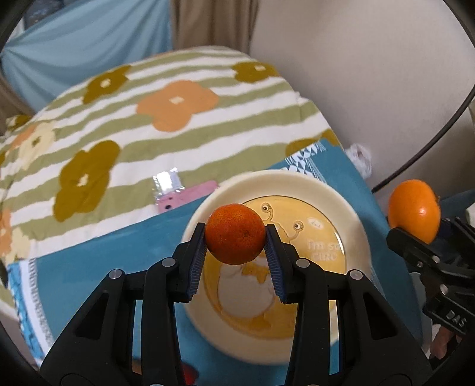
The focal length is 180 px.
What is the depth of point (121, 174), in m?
0.41
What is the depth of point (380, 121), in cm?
51.1
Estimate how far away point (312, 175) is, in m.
0.23
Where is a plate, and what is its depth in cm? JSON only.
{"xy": [236, 310], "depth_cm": 14.3}
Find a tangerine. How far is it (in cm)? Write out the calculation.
Location: (234, 231)
Opposite edges: (234, 203), (234, 265)
Size in the image = 265 − 203 = 62 px
True size ≈ 3.6 cm
Distance = focal length × true size ÷ size in the image = 180 × 3.6 ÷ 62 = 10.5 cm
